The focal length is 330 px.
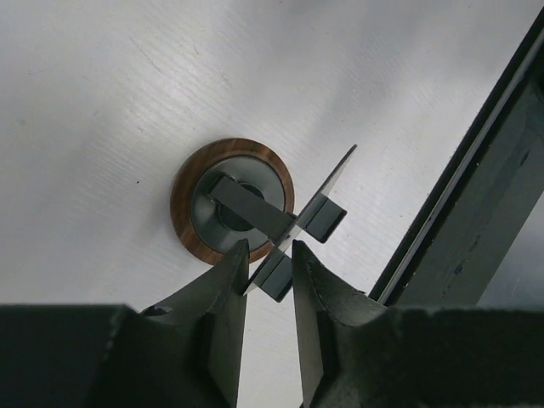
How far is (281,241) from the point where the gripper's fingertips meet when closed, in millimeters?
35

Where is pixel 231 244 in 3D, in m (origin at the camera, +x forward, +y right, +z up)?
(0.238, -0.030, -0.025)

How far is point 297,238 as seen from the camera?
0.28m

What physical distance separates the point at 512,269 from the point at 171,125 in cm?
44.7

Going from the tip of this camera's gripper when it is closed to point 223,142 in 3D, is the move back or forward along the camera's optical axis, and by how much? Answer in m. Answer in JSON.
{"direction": "forward", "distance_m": 0.076}

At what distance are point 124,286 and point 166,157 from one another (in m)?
0.09

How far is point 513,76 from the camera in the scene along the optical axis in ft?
1.15

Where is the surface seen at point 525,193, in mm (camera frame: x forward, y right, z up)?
(399, 304, 19)

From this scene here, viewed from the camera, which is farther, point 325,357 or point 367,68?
point 367,68

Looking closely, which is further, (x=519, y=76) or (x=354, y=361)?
(x=519, y=76)

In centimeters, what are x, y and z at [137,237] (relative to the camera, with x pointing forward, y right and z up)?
(22.0, -9.0, -1.9)

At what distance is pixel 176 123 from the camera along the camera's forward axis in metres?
0.21

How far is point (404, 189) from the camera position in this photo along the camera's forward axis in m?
0.32

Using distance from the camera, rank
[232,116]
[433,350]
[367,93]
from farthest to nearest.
[367,93] > [232,116] > [433,350]

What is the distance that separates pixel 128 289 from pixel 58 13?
0.17 m

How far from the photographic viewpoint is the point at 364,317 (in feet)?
0.23

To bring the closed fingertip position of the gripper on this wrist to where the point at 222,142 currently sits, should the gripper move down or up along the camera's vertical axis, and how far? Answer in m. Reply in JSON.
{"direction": "up", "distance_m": 0.062}

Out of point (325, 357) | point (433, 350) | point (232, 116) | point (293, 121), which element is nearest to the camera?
point (433, 350)

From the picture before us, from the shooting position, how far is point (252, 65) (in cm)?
22.7

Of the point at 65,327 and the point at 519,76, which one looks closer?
the point at 65,327

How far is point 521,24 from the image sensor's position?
13.25 inches

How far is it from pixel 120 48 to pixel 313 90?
13.3 centimetres

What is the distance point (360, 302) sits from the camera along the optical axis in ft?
0.27

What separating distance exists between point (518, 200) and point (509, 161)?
55 millimetres

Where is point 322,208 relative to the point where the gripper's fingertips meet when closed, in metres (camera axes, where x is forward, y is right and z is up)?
(0.049, 0.030, 0.018)

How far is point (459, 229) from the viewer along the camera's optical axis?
0.36 metres

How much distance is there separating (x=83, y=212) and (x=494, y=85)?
392mm
